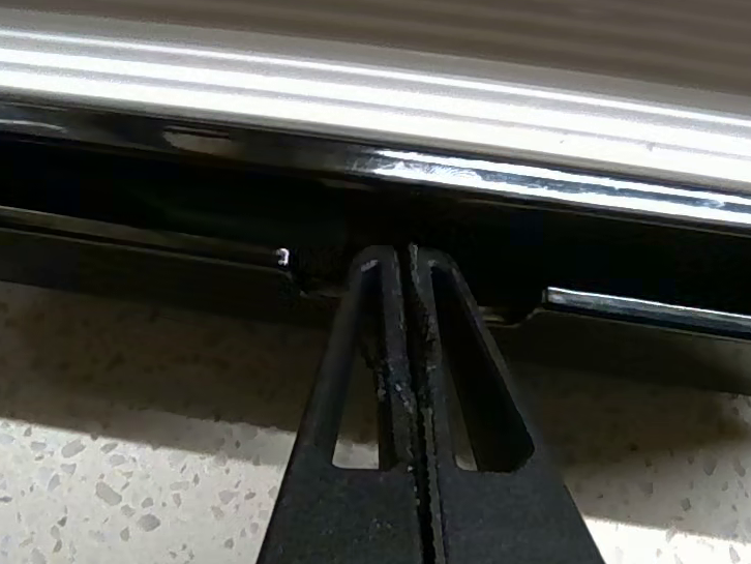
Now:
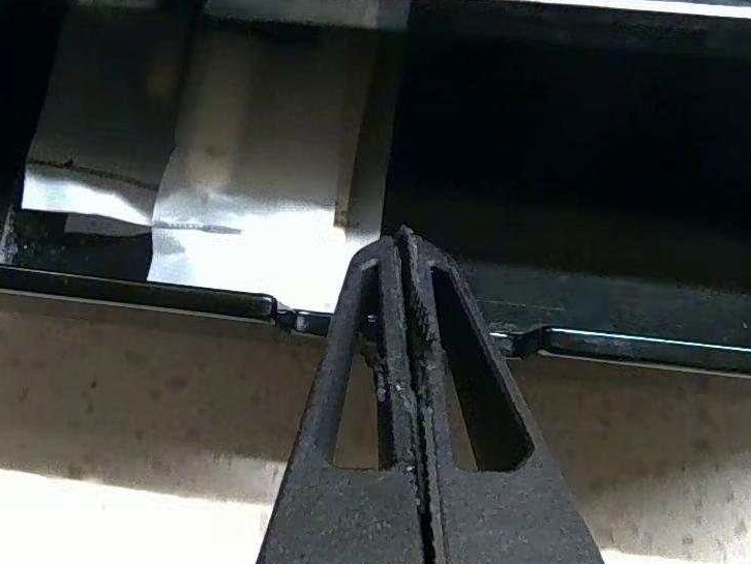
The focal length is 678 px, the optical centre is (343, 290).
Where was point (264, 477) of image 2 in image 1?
out of view
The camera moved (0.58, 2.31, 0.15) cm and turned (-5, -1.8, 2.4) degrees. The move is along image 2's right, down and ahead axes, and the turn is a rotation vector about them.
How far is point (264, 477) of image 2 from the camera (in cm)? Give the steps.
In image 1: out of view, so can't triangulate
Depth: about 16.6 cm
